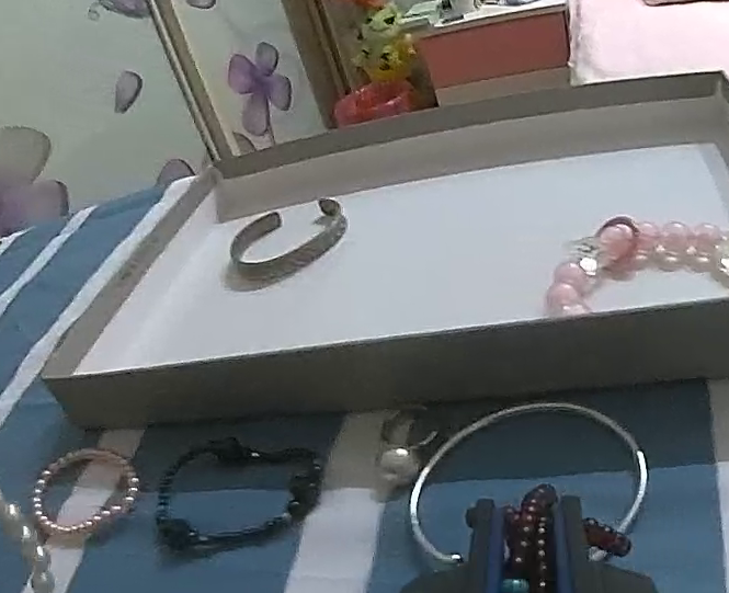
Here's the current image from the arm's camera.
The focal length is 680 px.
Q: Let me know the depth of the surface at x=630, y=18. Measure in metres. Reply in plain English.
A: I'd estimate 1.480 meters.
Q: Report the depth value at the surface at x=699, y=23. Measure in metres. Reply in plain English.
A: About 1.341 meters from the camera.
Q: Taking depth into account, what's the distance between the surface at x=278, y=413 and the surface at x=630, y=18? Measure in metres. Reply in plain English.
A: Best guess: 1.578 meters.
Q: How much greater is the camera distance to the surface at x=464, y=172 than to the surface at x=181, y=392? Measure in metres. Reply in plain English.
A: 0.113 meters more distance.
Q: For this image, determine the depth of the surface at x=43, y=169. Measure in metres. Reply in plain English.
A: That's 1.200 meters.
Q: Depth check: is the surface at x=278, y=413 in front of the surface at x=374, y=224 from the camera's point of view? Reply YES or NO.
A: YES.
